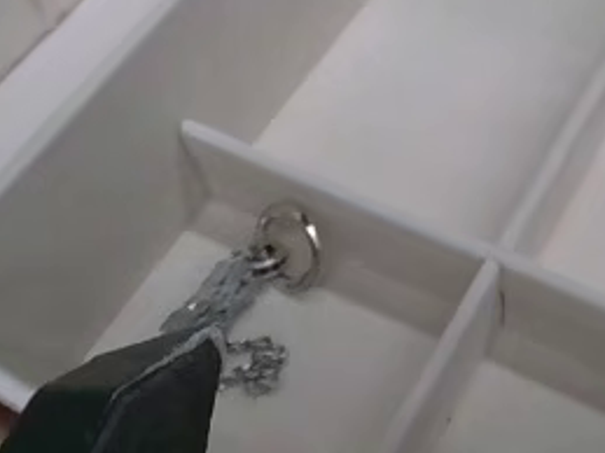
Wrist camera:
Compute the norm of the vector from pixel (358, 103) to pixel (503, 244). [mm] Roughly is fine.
73

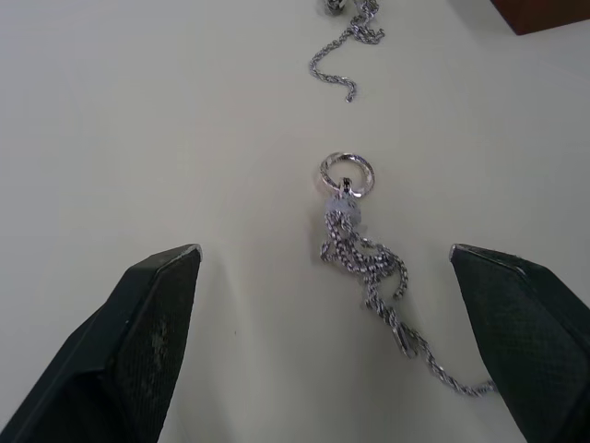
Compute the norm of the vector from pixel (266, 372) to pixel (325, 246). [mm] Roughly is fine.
43

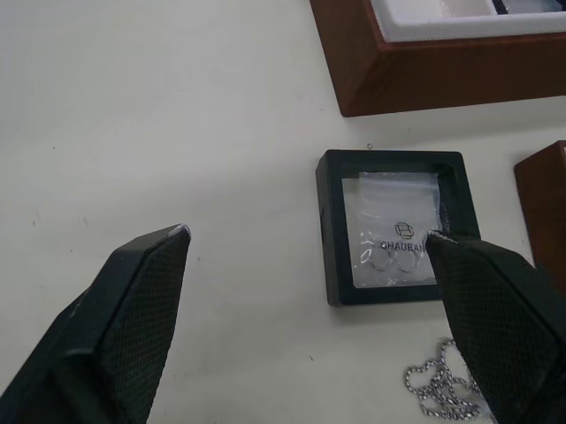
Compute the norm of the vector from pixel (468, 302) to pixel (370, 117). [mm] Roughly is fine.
121

